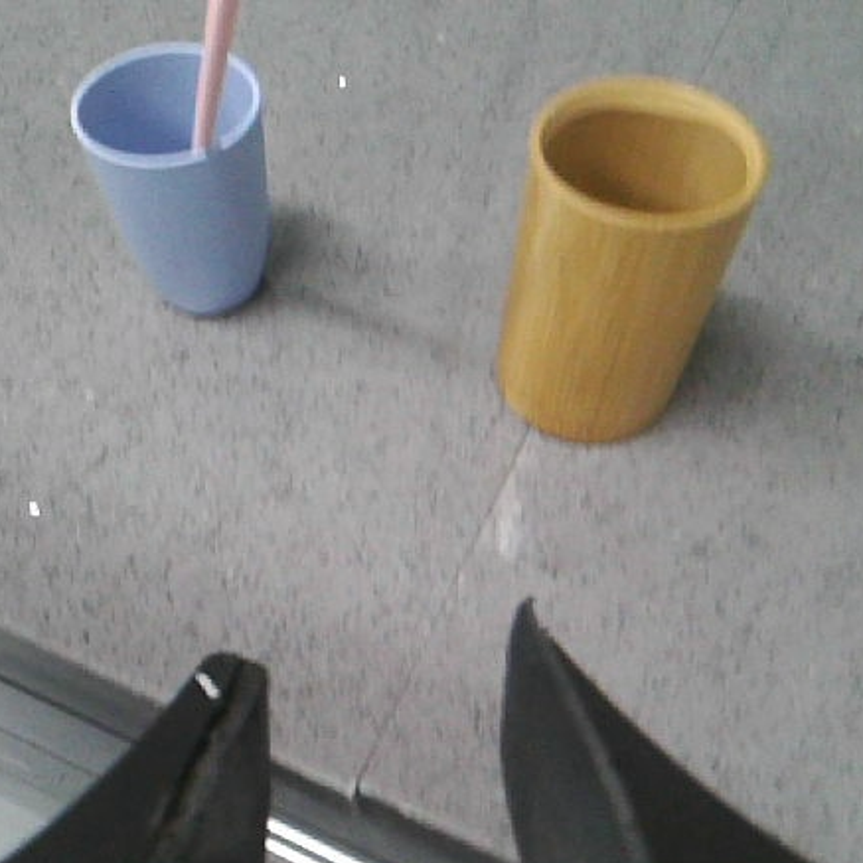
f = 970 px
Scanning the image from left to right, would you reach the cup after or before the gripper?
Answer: before
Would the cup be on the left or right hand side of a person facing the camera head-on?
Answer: right
